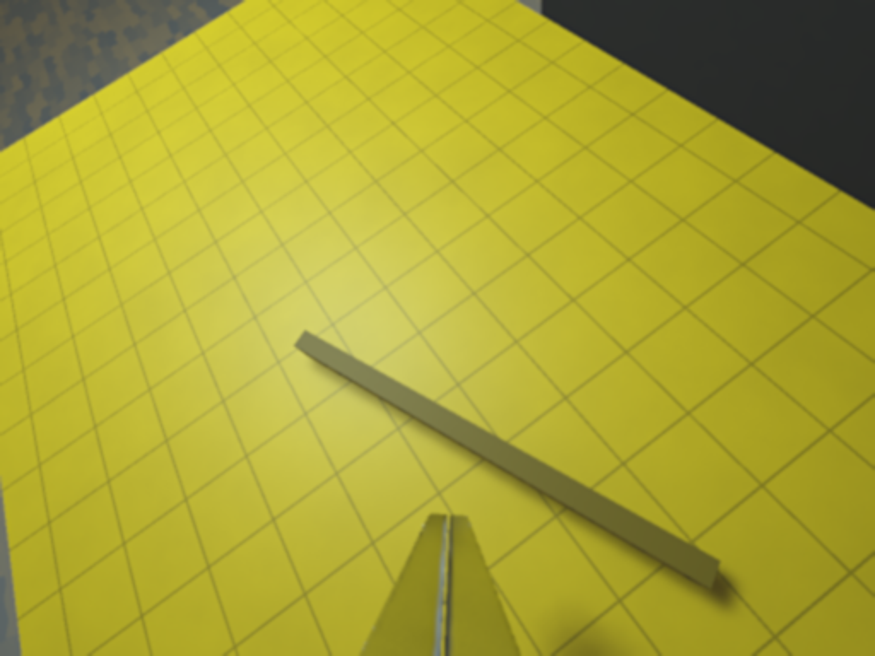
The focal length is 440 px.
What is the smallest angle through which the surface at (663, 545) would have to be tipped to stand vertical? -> 89 degrees.
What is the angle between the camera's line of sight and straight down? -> 27 degrees.
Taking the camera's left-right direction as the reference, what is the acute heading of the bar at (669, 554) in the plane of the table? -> 31 degrees.
